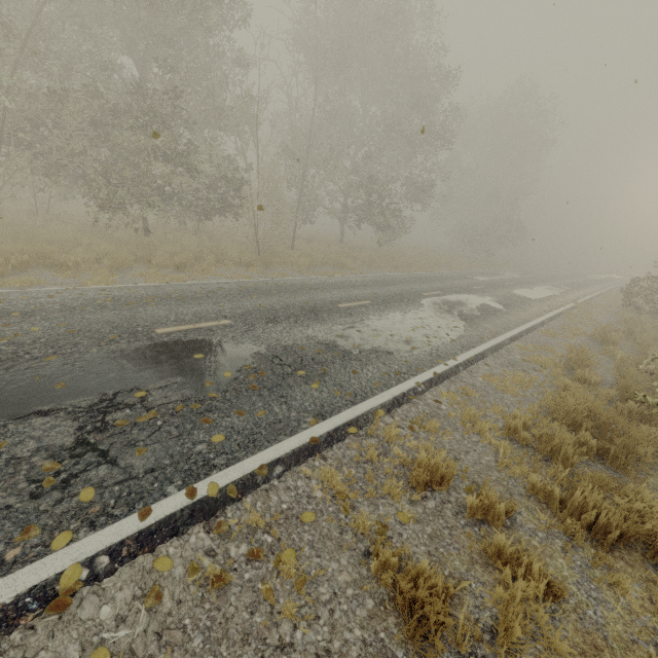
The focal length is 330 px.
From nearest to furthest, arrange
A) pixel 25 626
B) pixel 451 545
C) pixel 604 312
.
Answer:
pixel 25 626
pixel 451 545
pixel 604 312

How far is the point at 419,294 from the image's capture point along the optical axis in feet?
42.4

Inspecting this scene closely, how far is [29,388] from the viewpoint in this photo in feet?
13.1

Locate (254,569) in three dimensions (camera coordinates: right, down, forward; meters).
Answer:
(-0.62, 1.99, 2.72)

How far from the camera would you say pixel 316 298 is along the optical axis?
9945 mm

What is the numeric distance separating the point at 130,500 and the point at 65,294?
6.36 m

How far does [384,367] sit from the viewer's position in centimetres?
632

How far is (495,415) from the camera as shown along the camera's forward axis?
566 centimetres

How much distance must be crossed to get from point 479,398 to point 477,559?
3488mm

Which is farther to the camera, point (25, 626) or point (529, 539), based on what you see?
point (529, 539)

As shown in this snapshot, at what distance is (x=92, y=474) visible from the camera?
122 inches

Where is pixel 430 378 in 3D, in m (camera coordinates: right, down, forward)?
(1.94, 0.96, 6.31)

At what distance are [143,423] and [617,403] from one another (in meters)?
8.41

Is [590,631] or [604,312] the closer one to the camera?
[590,631]

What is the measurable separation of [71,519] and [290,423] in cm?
230

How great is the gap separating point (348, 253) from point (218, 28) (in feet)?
38.4

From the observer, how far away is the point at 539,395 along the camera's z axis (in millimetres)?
6680

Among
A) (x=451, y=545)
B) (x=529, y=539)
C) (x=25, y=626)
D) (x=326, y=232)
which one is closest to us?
(x=25, y=626)

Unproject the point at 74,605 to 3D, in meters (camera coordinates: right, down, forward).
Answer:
(-1.76, 1.91, 2.28)

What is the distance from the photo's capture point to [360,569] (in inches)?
113

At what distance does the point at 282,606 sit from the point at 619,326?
1820cm

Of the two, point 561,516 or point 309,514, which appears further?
point 561,516

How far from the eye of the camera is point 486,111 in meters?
32.3
